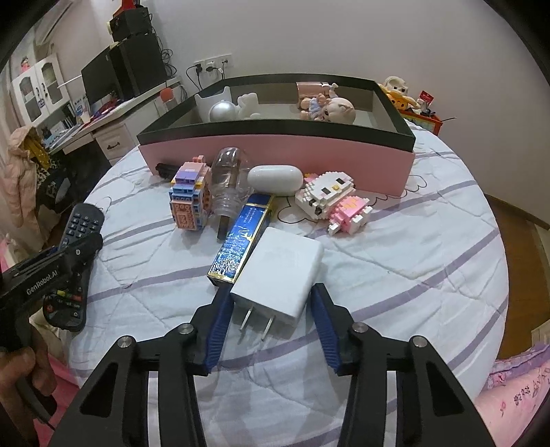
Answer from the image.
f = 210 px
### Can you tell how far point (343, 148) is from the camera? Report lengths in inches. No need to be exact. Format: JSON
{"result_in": 6}

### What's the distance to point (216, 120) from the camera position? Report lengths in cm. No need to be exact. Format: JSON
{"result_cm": 23}

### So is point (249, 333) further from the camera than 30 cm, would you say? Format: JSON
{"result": false}

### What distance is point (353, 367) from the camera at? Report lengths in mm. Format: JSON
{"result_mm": 63}

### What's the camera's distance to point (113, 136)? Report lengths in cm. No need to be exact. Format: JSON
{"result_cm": 75}

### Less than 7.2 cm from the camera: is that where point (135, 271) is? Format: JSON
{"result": false}

